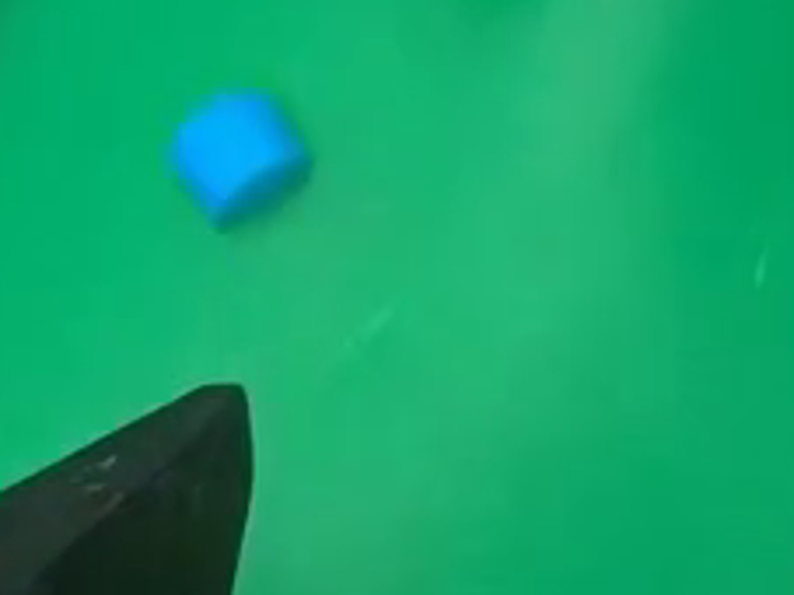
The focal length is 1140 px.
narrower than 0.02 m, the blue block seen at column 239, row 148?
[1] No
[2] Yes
1
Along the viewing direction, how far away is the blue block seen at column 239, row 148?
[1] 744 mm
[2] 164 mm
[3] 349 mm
3
